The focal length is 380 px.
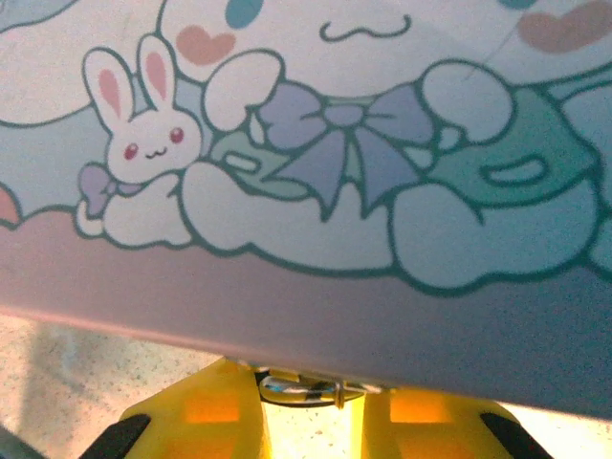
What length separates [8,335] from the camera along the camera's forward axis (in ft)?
1.081

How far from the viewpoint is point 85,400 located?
28.7cm

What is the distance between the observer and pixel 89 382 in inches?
11.06

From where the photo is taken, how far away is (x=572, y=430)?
0.141 meters

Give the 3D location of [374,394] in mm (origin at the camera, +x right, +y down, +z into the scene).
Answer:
(13, 31, 71)

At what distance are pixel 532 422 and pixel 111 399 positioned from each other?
0.878 ft

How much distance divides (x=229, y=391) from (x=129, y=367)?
8.84 inches

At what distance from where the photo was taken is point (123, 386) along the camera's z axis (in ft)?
0.862

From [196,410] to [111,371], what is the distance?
0.247 metres

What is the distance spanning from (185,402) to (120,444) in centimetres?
1.3

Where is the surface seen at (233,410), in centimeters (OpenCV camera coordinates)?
(-1.3, 3.2, 6.8)

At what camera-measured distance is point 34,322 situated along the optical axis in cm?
30.7

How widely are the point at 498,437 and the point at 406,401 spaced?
0.051 feet

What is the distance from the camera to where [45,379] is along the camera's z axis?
310 mm

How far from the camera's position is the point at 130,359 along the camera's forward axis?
255 millimetres

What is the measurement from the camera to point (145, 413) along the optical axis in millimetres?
63

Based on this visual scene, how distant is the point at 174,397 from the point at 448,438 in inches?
1.87

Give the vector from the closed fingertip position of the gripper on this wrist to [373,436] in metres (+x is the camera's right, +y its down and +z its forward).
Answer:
(0.009, -0.003, -0.035)

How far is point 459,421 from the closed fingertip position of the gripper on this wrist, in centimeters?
4.1

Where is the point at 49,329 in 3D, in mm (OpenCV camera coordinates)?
(-208, 77, 298)
